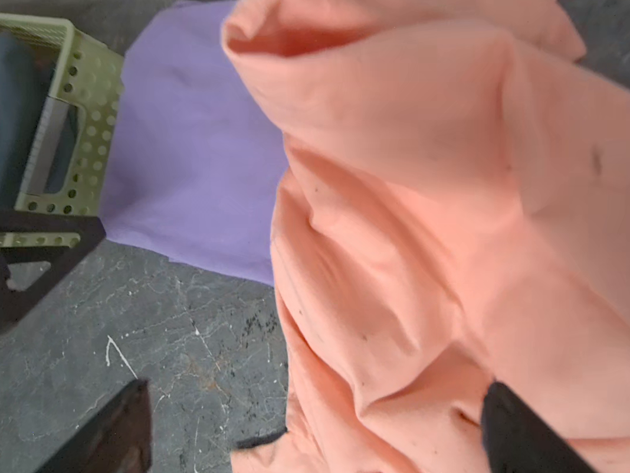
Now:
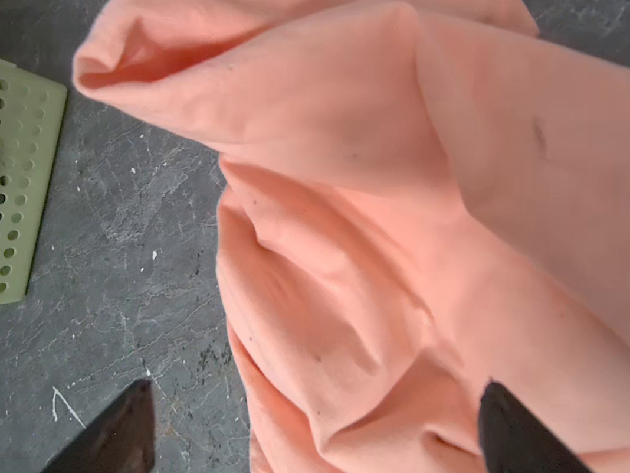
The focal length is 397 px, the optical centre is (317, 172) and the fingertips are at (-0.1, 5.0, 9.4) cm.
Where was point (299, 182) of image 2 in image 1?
[357, 176]
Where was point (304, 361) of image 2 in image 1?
[352, 338]
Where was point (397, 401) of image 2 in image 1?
[428, 379]
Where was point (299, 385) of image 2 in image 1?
[347, 358]
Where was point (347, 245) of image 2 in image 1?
[397, 239]
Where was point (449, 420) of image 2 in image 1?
[473, 400]
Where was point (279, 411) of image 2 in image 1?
[320, 378]
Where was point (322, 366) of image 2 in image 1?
[367, 344]
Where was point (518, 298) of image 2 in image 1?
[549, 301]
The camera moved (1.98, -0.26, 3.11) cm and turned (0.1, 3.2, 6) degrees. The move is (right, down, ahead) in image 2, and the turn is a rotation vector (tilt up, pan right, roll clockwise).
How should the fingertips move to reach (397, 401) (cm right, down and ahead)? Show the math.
Same point in image 1: (428, 379)
Lens distortion: small
Without the rotation = (428, 379) rotated by (-0.1, -3.2, -6) degrees = (425, 365)
Disparity in y = 365 - 401 = -36 px
Pixels from centre = 365 - 172 = 193 px
Depth = (focal length × move down - pixels from centre × move ahead) / disparity = (397 × (-0.26) - 193 × 3.11) / (-36) = (-103.22 - 600.23) / (-36) = -703.45 / (-36) = 19.5 cm
Right of the camera ≈ 4.0 cm
Down from the camera ≈ 10.5 cm
Offset = (right, down, depth) - fingertips = (4.0, 10.5, 19.5) - (-0.1, 5.0, 9.4) = (4.1, 5.5, 10.1) cm
Is that point where the fingertips would close? no
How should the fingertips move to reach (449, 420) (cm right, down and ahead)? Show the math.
Same point in image 1: (473, 400)
Lens distortion: small
Without the rotation = (473, 400) rotated by (-0.1, -3.2, -6) degrees = (470, 380)
Disparity in y = 380 - 420 = -40 px
Pixels from centre = 380 - 172 = 208 px
Depth = (focal length × move down - pixels from centre × move ahead) / disparity = (397 × (-0.26) - 208 × 3.11) / (-40) = (-103.22 - 646.88) / (-40) = -750.1 / (-40) = 18.8 cm
Right of the camera ≈ 6.3 cm
Down from the camera ≈ 11.0 cm
Offset = (right, down, depth) - fingertips = (6.3, 11.0, 18.8) - (-0.1, 5.0, 9.4) = (6.4, 6.0, 9.4) cm
Is that point where the fingertips would close? no
